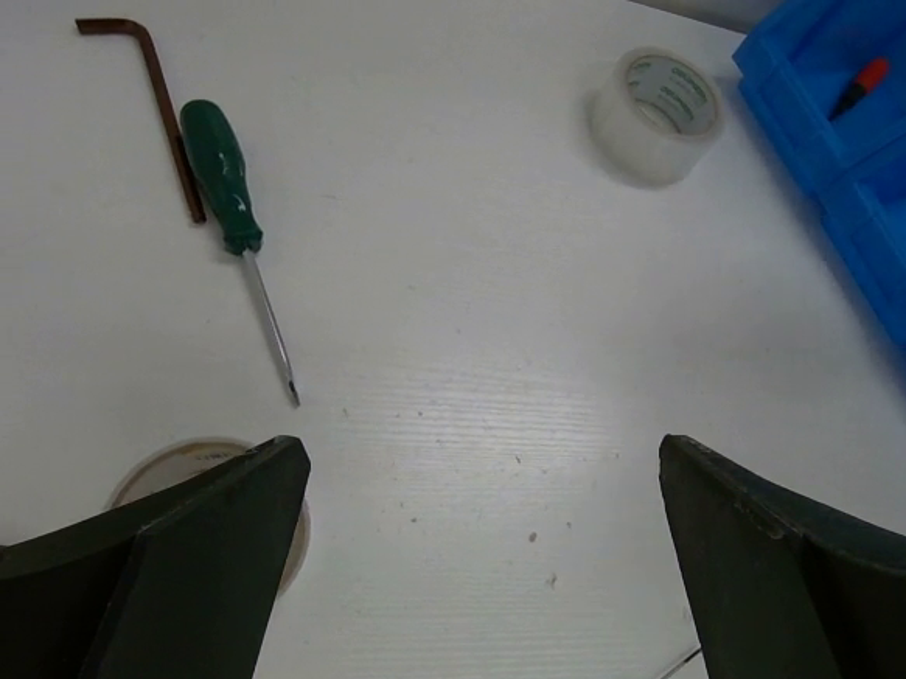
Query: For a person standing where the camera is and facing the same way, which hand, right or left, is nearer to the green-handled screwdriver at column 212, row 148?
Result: Left
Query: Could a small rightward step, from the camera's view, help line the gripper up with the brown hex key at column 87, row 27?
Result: No
